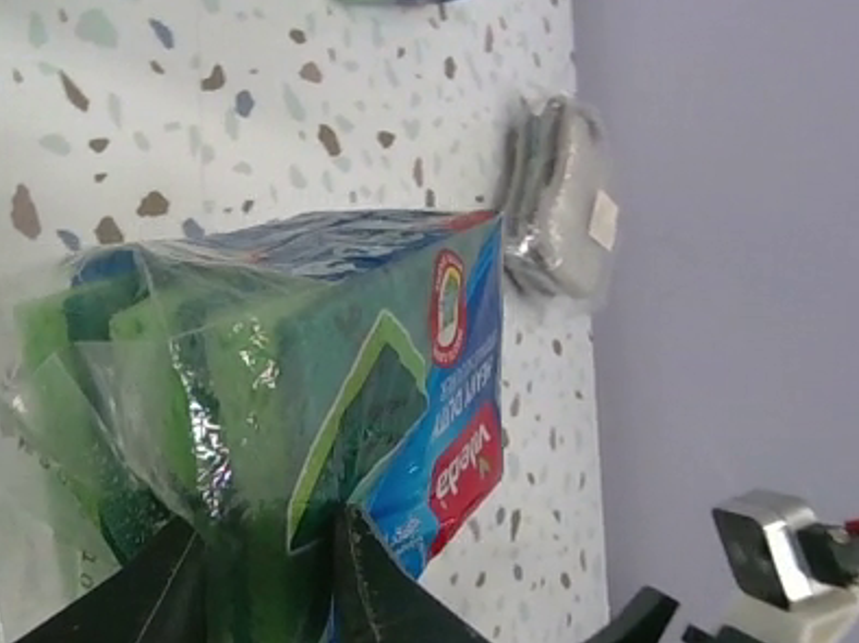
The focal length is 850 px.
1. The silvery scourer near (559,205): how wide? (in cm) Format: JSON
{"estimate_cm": 9.0}
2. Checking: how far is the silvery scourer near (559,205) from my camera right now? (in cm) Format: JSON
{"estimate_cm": 61.1}
